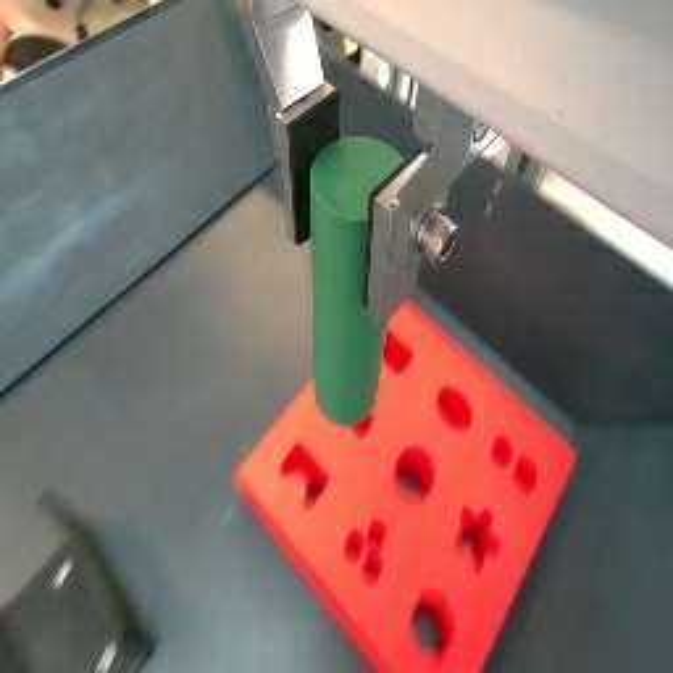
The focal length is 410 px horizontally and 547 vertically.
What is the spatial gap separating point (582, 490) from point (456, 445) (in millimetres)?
131

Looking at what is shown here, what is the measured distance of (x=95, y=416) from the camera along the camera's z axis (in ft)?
1.48

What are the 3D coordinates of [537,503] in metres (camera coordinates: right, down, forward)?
(0.188, 0.113, 0.367)

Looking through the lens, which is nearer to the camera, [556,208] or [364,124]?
[556,208]

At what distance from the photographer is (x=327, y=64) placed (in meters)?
0.47

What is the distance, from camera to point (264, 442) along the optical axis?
1.273 feet

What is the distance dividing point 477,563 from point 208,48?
58.8 centimetres

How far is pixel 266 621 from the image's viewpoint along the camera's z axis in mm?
368

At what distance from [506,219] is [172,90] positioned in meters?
0.45

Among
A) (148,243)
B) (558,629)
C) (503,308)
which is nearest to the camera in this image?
(558,629)

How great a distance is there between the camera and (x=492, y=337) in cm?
48.0

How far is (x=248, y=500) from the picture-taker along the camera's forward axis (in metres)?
0.41

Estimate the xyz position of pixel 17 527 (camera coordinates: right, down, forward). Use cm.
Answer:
(-30.7, 14.1, 40.0)

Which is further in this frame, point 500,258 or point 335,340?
point 500,258

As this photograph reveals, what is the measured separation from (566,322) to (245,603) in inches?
14.48

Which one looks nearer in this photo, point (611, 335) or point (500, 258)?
point (611, 335)

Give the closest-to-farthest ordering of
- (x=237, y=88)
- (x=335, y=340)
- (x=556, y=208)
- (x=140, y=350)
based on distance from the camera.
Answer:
(x=335, y=340) → (x=556, y=208) → (x=140, y=350) → (x=237, y=88)

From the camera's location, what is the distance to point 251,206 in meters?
0.59

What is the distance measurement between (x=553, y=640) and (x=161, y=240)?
21.16 inches

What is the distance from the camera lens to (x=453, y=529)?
356 millimetres

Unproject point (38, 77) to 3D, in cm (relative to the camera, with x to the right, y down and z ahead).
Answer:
(-34.2, -22.8, 47.7)

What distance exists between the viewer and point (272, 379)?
0.47 meters

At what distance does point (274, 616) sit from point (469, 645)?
16.8cm
